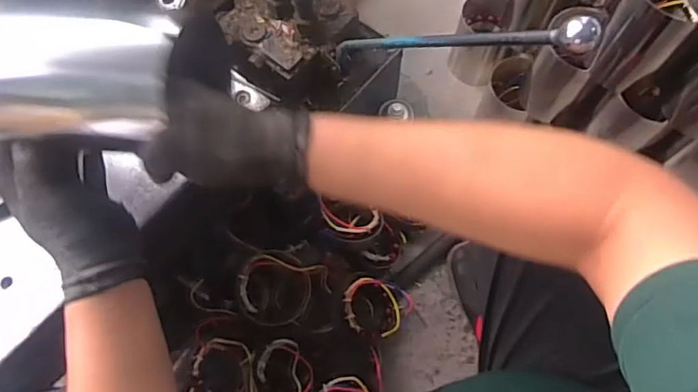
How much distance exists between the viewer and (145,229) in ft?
2.74

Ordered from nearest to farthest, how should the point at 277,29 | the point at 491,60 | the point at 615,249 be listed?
the point at 615,249 < the point at 277,29 < the point at 491,60

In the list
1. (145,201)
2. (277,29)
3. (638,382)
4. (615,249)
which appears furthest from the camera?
(277,29)

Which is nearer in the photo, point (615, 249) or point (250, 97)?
point (615, 249)

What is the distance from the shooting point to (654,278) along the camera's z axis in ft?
0.91

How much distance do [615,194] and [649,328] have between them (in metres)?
0.09

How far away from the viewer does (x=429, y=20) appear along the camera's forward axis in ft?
3.96

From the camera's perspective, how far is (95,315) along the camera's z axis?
416mm

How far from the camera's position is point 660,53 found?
0.69m

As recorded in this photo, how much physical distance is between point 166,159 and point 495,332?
0.39 m

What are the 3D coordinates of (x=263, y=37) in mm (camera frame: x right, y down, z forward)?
(-124, -232, 749)

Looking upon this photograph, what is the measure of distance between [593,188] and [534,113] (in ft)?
2.13

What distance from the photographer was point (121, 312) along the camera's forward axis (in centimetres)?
42.5

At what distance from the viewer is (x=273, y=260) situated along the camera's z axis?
2.659 feet

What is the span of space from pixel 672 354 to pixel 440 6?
111.1cm

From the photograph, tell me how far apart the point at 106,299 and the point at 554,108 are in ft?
2.58

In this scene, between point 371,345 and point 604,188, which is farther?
point 371,345

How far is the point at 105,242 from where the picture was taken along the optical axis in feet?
1.43

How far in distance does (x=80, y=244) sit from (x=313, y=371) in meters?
0.50

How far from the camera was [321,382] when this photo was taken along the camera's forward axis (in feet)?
2.72

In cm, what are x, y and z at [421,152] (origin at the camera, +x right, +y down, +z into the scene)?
(5.0, -3.0, 35.4)

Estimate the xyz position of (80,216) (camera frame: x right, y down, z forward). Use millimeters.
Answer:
(-225, 17, 430)

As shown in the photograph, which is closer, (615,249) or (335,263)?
(615,249)
